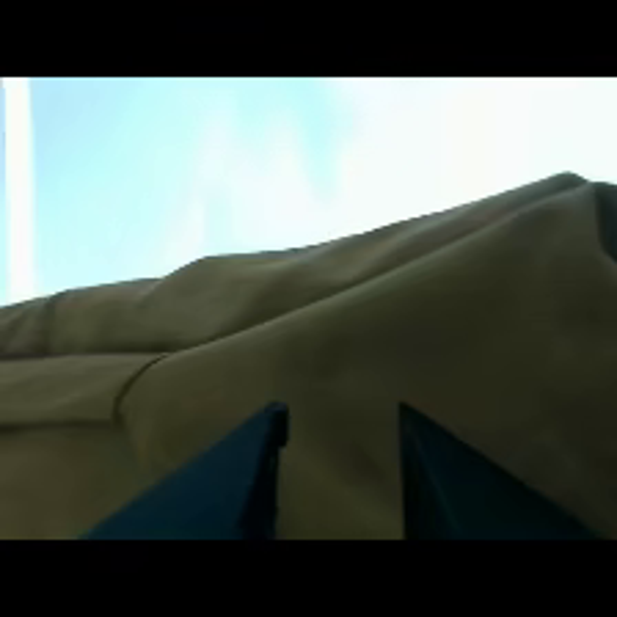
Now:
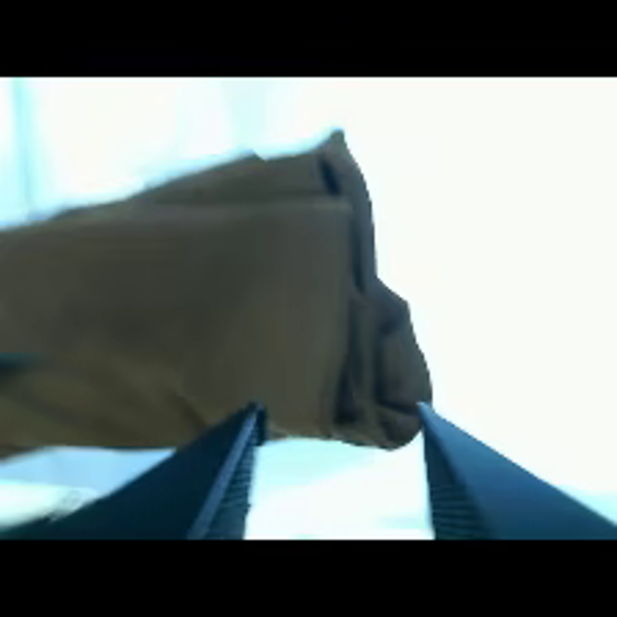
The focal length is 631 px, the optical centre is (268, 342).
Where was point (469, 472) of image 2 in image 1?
on the gripper
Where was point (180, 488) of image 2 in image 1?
on the gripper
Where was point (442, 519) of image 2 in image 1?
on the gripper
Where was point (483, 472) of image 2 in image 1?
on the gripper
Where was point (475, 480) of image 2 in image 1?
on the gripper
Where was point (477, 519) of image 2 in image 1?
on the gripper
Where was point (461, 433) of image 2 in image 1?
on the gripper
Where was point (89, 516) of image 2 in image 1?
on the gripper
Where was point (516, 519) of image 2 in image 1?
on the gripper
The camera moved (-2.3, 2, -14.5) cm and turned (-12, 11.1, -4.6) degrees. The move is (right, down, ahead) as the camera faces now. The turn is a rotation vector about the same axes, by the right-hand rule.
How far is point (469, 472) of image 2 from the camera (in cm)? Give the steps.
Same point in image 1: it moves with the camera, so can't triangulate
Estimated depth: about 12.3 cm
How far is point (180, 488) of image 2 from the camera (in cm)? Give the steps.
Same point in image 1: it moves with the camera, so can't triangulate
Estimated depth: about 11.5 cm
